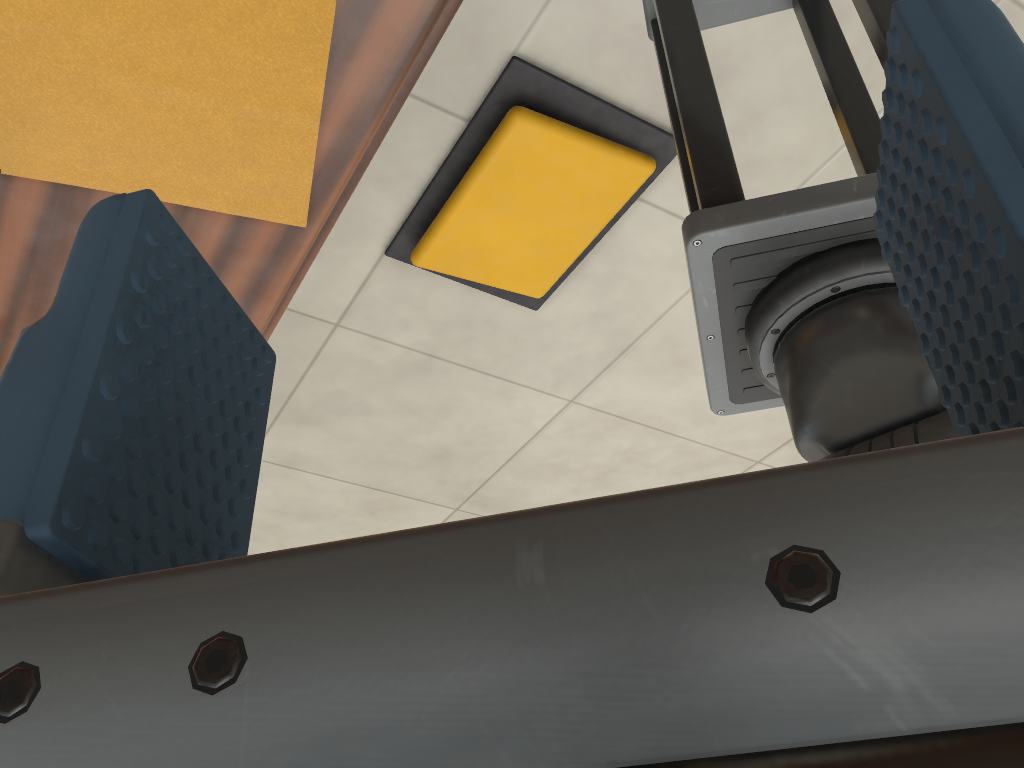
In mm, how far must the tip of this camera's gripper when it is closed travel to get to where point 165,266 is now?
50

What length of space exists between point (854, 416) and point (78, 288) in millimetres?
464

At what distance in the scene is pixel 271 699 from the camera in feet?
0.218

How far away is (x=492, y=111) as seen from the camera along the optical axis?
1518 millimetres

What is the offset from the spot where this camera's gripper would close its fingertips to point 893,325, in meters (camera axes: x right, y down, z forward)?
(0.205, -0.007, 0.370)

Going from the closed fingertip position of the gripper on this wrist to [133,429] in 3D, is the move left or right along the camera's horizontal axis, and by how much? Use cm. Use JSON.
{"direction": "left", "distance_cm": 4.7}

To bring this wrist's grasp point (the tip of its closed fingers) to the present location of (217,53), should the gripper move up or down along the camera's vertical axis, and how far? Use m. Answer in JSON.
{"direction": "up", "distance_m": 0.189}

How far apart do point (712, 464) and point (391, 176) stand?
4.144 ft

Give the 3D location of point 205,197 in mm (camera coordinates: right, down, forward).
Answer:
(-230, -140, 688)

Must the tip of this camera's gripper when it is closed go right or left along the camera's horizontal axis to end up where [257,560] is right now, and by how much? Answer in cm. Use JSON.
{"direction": "left", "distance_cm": 2.3}

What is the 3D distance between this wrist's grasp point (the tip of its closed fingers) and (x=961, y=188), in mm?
57

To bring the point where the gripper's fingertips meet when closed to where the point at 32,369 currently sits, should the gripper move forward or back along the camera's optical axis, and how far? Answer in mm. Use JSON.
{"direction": "back", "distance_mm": 24}

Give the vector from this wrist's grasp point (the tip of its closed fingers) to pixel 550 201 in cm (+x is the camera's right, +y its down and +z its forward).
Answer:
(6.6, -29.9, 149.8)

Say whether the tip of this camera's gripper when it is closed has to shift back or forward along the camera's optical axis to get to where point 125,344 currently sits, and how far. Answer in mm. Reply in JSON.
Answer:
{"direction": "back", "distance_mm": 19}

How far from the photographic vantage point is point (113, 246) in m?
0.117

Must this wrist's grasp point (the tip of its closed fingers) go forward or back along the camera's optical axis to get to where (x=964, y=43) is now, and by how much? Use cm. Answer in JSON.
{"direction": "back", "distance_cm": 3.2}

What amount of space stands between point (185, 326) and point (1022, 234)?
0.100m

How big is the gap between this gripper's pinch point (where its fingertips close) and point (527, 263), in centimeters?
164.4

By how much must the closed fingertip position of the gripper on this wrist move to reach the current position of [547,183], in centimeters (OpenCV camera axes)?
(5.9, -32.3, 146.0)

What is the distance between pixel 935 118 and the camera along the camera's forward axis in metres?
0.098
